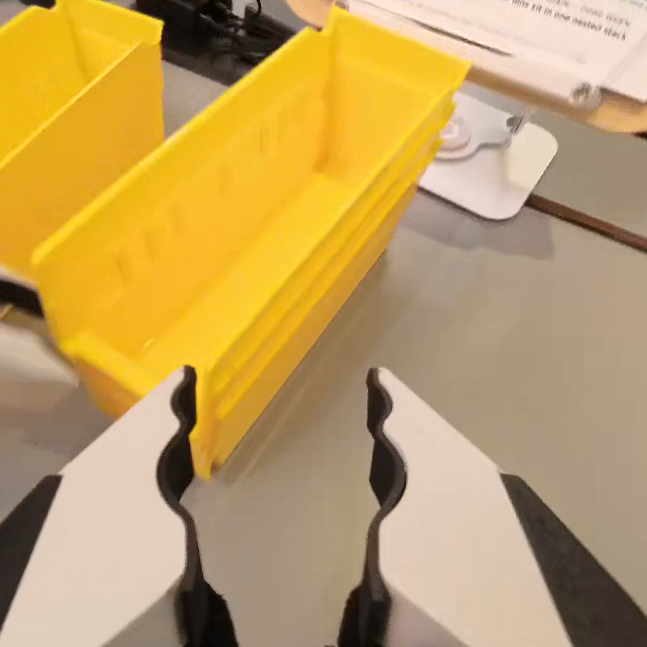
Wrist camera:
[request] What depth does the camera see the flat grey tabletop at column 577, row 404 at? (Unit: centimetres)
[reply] Looks like 39.3 centimetres.
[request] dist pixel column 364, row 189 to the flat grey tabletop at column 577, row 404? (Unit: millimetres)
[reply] Somewhere around 252 millimetres.
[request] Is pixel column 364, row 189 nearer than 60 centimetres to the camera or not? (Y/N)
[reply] Y
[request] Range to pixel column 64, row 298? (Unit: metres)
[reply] The camera is 0.235 metres from pixel column 64, row 298.
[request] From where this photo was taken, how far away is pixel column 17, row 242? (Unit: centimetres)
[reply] I'd say 35.9 centimetres.
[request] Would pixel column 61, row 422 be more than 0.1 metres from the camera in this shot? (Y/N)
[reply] Y
